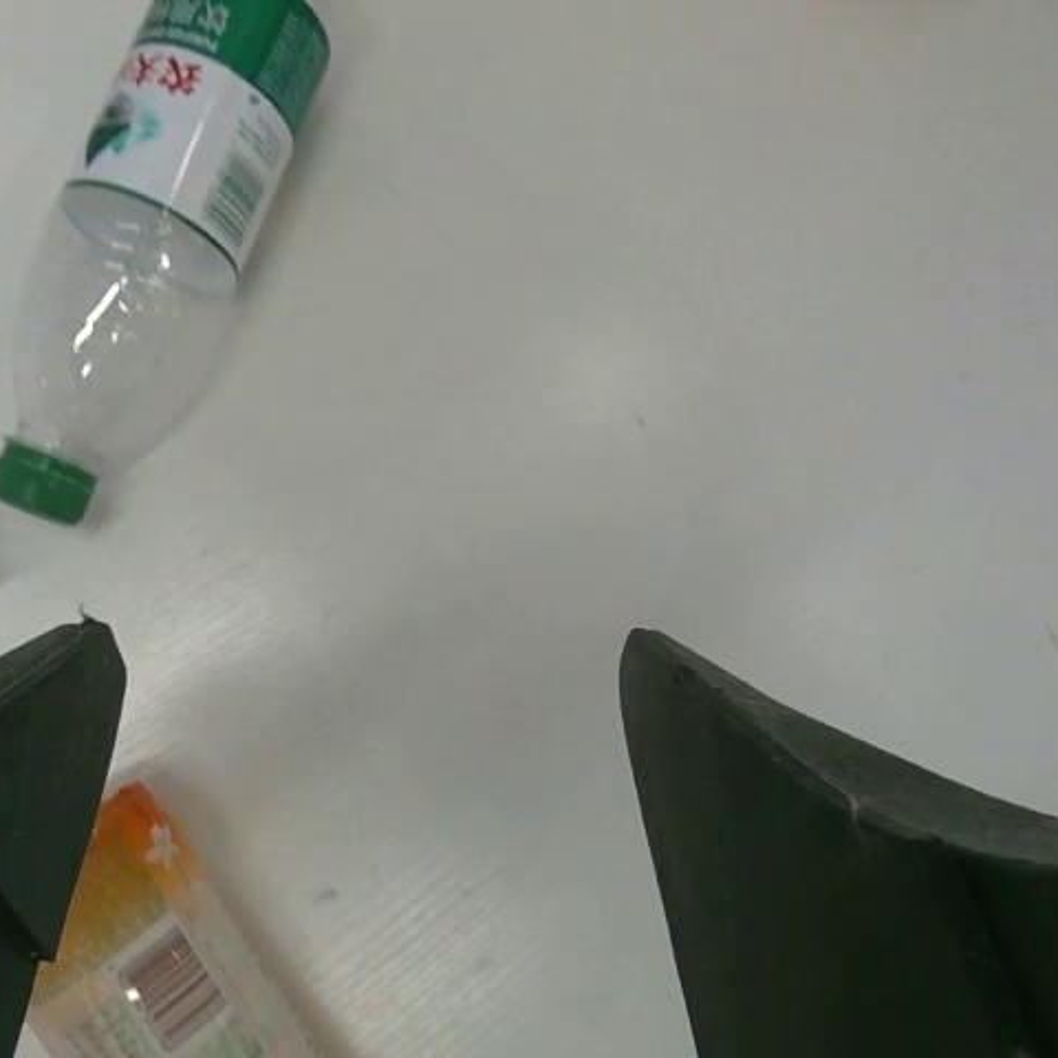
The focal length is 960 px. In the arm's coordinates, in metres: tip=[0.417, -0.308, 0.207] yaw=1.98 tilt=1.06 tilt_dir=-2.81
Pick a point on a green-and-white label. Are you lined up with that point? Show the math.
Green-and-white label: at (223, 67)
Going straight down, the gripper lands at: (316, 676)
Gap right in the image ≈ -0.036 m
Gap up in the image ≈ 0.190 m
Image right, in the arm's axes = (cos(yaw), sin(yaw)) = (cos(1.98), sin(1.98)) = (-0.398, 0.917)
Image up, in the arm's axes = (-sin(yaw), cos(yaw)) = (-0.917, -0.398)
Move = gap right × image right + gap up × image up = -0.036 × (-0.398, 0.917) + 0.190 × (-0.917, -0.398) = (-0.160, -0.109) m
New position = tip + move = (0.417, -0.308) + (-0.160, -0.109) = (0.257, -0.417) m
Distance to move = √((-0.160)² + (-0.109)²) = 0.194 m
Lined up (within 0.02 m)? 0.194 ≥ 0.02, so no
